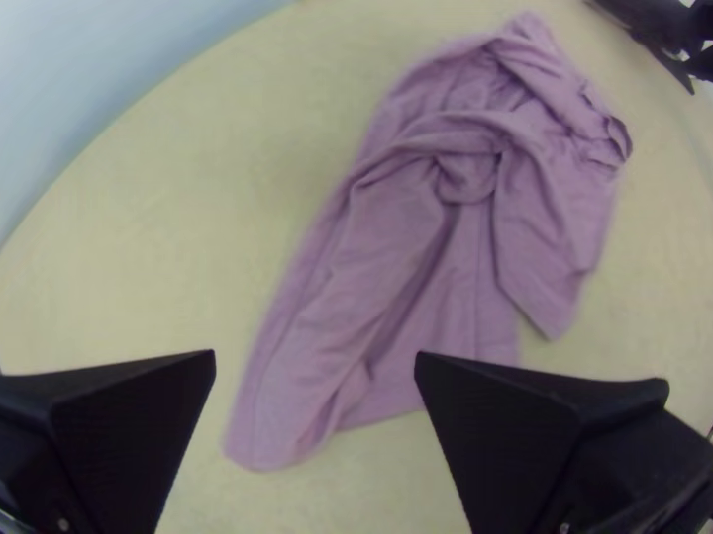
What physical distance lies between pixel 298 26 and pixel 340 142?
0.556 ft

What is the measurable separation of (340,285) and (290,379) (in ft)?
0.262

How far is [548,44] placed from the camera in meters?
0.301

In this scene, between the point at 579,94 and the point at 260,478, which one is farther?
the point at 579,94

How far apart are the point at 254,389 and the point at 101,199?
247 mm

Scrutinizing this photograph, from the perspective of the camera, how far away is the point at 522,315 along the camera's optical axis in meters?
0.248

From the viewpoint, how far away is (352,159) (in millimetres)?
272

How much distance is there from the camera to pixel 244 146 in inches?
10.91

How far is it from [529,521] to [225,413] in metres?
0.243

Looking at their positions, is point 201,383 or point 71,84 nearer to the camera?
point 201,383

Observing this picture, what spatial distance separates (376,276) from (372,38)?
0.249 metres

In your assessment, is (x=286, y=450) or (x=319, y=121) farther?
(x=319, y=121)

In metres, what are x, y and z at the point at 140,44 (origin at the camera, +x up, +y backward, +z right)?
(0.256, -0.264, -0.231)

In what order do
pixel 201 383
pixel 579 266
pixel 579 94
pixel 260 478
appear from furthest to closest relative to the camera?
pixel 579 94, pixel 579 266, pixel 260 478, pixel 201 383

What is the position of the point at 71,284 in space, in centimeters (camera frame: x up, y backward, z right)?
(-1.6, -25.7, -28.6)

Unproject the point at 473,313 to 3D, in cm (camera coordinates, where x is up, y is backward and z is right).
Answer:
(-3.5, -24.9, 9.0)

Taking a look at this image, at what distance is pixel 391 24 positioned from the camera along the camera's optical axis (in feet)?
0.992

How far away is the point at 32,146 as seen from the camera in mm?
242

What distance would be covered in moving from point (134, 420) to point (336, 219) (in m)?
0.222

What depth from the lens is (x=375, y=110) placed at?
0.915 feet

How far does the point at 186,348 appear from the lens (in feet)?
0.810

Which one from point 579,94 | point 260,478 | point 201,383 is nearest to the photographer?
point 201,383

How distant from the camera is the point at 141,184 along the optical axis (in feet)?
0.898
